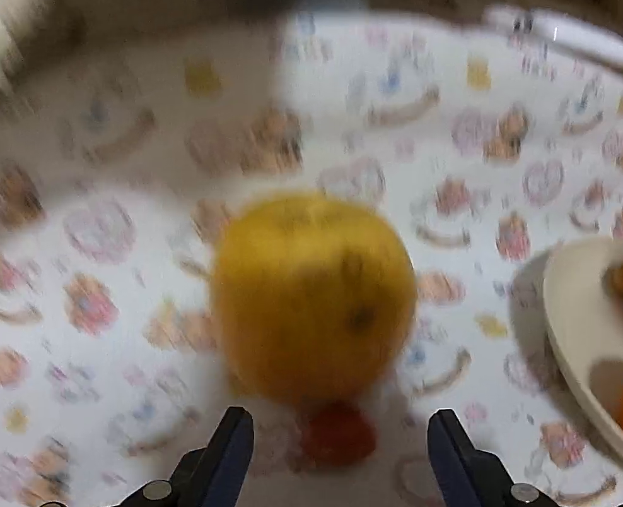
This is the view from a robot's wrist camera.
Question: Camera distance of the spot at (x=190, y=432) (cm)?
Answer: 14.9 centimeters

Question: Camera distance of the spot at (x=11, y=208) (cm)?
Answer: 15.4 centimeters

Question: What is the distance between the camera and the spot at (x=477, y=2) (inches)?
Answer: 9.8 inches

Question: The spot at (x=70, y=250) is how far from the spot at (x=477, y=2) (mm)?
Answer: 336 millimeters

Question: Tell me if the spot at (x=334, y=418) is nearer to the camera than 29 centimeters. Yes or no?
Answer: yes

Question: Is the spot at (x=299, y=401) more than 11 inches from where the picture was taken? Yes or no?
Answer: no

